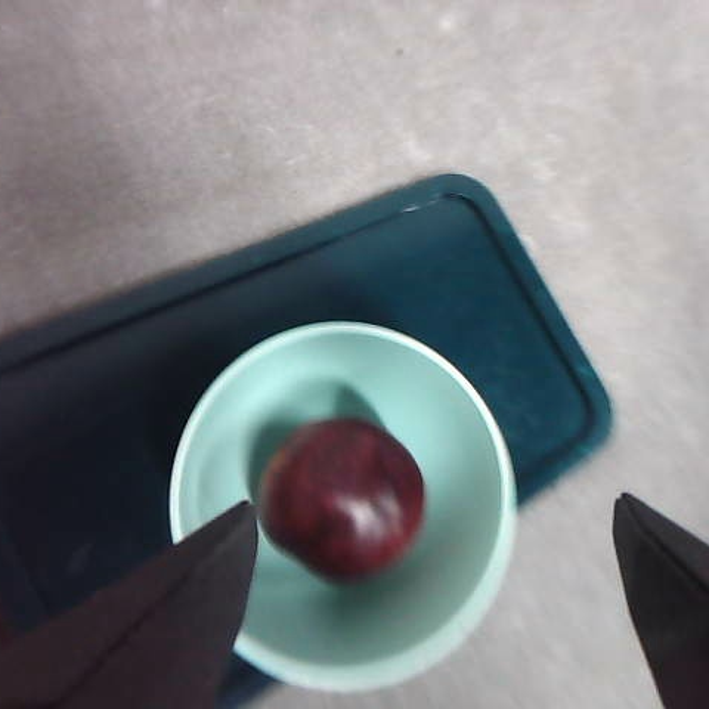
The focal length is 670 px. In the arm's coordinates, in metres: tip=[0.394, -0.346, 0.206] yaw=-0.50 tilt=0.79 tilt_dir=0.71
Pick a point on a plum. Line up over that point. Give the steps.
Plum: at (344, 497)
Where the gripper would land: (315, 567)
Gap right in the image ≈ 0.008 m
Gap up in the image ≈ 0.024 m
Image right, in the arm's axes = (cos(yaw), sin(yaw)) = (cos(-0.50), sin(-0.50)) = (0.878, -0.479)
Image up, in the arm's axes = (-sin(yaw), cos(yaw)) = (0.479, 0.878)
Move = gap right * image right + gap up * image up = 0.008 * (0.878, -0.479) + 0.024 * (0.479, 0.878) = (0.019, 0.017) m
Target = tip + move = (0.394, -0.346) + (0.019, 0.017) = (0.413, -0.329) m
Distance to move = sqrt(0.019^2 + 0.017^2) = 0.025 m
Already lined up (within 0.02 m)? 0.025 >= 0.02, so no
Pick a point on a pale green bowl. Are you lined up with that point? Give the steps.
Pale green bowl: at (471, 430)
Where the gripper would land: (315, 567)
Gap right in the image ≈ 0.057 m
Gap up in the image ≈ 0.052 m
Image right, in the arm's axes = (cos(yaw), sin(yaw)) = (cos(-0.50), sin(-0.50)) = (0.878, -0.479)
Image up, in the arm's axes = (-sin(yaw), cos(yaw)) = (0.479, 0.878)
Move = gap right * image right + gap up * image up = 0.057 * (0.878, -0.479) + 0.052 * (0.479, 0.878) = (0.075, 0.018) m
Target = tip + move = (0.394, -0.346) + (0.075, 0.018) = (0.469, -0.328) m
Distance to move = sqrt(0.075^2 + 0.018^2) = 0.077 m
Lined up (within 0.02 m)? 0.077 >= 0.02, so no
